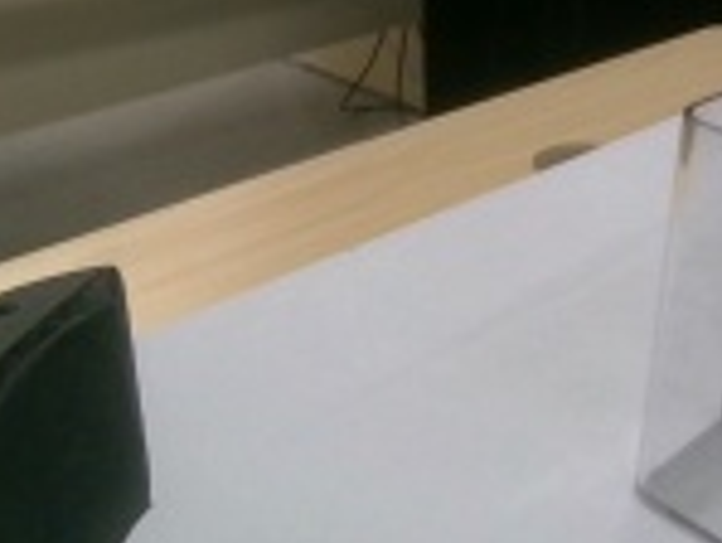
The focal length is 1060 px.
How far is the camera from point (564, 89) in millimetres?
547

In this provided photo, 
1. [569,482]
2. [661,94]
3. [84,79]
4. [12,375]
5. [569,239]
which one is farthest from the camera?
[84,79]

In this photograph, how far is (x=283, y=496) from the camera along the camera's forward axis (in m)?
0.26

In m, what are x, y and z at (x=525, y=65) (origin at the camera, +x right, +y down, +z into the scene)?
(0.236, -0.294, 1.476)

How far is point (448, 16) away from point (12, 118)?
23.56 inches

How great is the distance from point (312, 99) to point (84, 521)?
1.91 metres

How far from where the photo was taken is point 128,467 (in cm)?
8.7

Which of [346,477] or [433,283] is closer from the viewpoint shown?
[346,477]

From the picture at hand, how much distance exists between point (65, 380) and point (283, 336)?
0.24 m

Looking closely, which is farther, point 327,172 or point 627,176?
point 327,172

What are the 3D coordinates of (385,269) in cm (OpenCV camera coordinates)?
(0.9, -0.1, 34.9)

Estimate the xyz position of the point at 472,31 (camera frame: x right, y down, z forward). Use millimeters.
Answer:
(152, -324, 1406)

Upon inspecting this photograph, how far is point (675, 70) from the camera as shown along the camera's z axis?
0.57 metres

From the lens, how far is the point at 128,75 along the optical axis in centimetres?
158.9

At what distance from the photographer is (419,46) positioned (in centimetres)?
196.0

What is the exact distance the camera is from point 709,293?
21.4cm

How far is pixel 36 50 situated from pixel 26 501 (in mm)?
1496

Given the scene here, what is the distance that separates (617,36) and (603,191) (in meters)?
1.08

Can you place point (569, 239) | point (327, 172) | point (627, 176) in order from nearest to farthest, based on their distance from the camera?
point (569, 239)
point (627, 176)
point (327, 172)

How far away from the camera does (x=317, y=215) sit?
16.66 inches

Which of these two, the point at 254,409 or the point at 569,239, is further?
the point at 569,239

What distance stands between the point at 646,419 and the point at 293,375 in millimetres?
103

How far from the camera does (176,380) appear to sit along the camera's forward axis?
0.985ft
